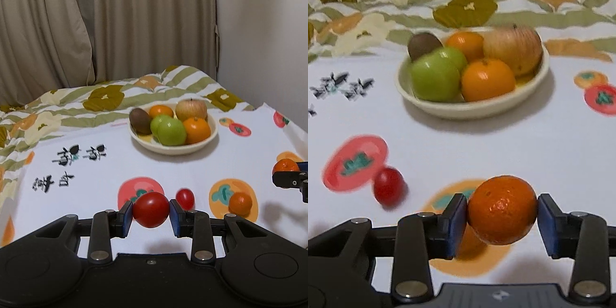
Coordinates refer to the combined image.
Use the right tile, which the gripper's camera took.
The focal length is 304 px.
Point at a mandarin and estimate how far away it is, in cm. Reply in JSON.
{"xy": [503, 213], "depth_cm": 13.0}
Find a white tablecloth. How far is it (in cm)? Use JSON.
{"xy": [576, 143], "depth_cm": 30.9}
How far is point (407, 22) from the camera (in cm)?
101.6
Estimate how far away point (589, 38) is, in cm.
80.3
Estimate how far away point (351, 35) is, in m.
1.021
